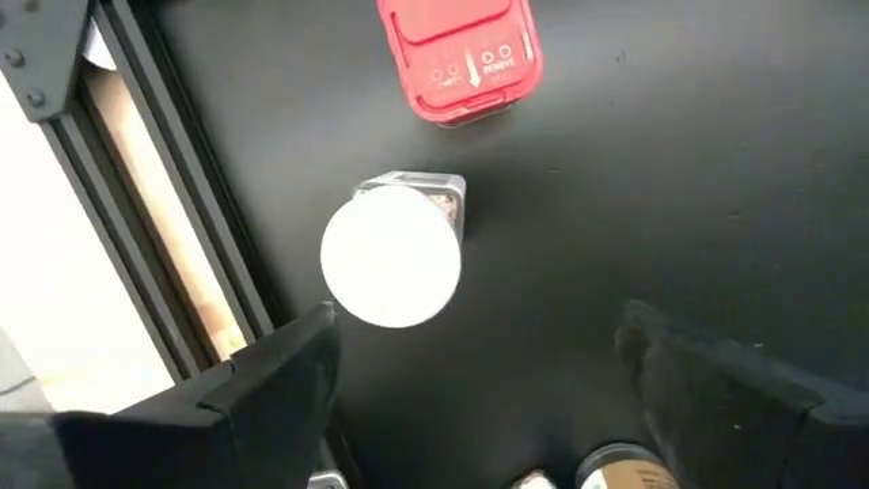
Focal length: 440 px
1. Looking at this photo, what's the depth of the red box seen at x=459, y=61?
16.1 cm
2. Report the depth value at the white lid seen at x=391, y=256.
14.2 cm
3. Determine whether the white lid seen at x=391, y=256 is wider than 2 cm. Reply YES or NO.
YES
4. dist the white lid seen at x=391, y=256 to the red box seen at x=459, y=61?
7.7 cm
